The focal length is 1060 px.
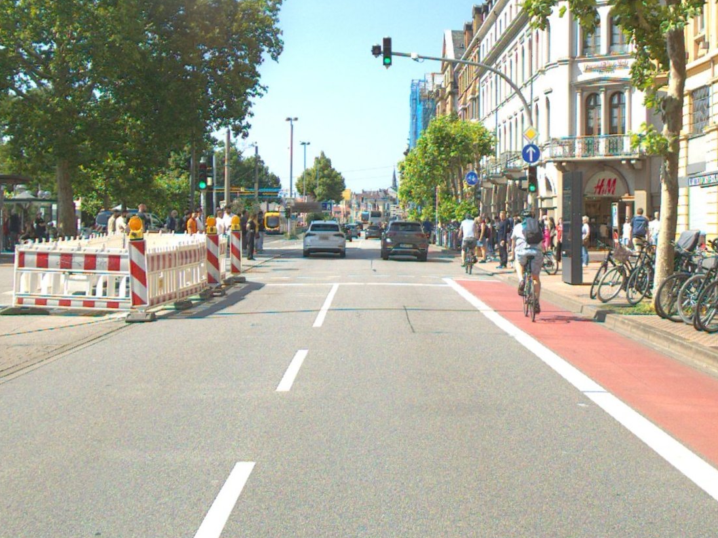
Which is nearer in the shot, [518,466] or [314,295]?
[518,466]

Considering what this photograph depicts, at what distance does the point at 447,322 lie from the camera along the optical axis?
16.2 meters

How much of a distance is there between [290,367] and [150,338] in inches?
153

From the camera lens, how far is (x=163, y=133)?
4713 cm

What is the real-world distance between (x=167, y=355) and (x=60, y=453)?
17.6 ft

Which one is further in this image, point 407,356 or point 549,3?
point 549,3

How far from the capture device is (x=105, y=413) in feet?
28.5

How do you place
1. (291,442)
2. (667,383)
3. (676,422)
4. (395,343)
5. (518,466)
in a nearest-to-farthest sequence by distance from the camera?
(518,466), (291,442), (676,422), (667,383), (395,343)

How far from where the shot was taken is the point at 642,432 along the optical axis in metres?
7.65

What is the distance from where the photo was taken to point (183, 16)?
4664 centimetres

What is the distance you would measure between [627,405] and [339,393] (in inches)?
97.8

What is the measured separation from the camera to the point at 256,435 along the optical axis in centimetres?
765

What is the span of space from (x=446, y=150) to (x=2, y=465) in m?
58.2

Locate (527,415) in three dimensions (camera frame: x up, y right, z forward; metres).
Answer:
(-1.10, 1.33, 8.37)

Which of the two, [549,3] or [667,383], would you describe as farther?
[549,3]

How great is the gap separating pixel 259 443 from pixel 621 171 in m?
46.2

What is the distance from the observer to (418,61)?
32610mm

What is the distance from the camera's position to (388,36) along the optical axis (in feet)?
106

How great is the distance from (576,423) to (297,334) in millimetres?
6909

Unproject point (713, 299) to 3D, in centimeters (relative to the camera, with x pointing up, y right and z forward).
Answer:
(-41, 497, 1467)

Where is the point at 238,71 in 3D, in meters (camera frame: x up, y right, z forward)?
(8.30, -5.34, 46.57)

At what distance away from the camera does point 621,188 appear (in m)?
54.0

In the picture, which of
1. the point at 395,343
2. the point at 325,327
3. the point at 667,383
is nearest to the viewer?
the point at 667,383
